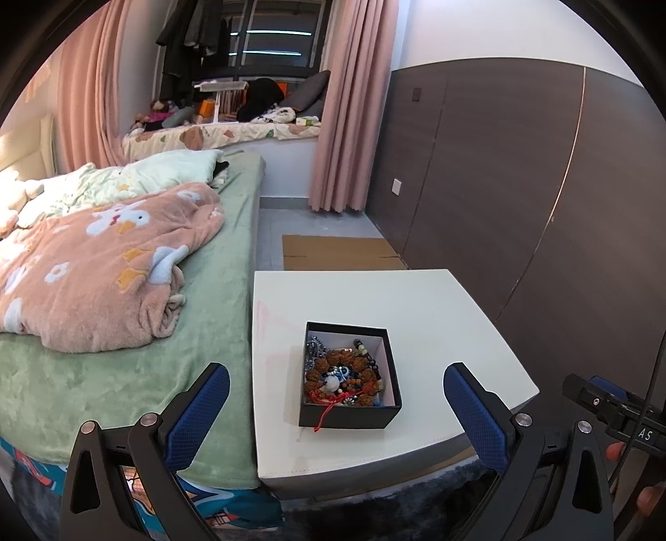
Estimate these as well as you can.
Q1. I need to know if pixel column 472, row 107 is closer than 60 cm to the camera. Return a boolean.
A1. False

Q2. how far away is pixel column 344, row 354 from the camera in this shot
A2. 30.6 cm.

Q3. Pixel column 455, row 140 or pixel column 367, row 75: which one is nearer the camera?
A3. Pixel column 455, row 140.

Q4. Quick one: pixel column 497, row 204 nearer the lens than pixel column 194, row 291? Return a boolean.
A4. False

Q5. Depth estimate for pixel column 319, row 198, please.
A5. 170.3 cm.

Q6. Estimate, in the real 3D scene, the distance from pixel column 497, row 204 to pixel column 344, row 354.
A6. 81.8 cm.

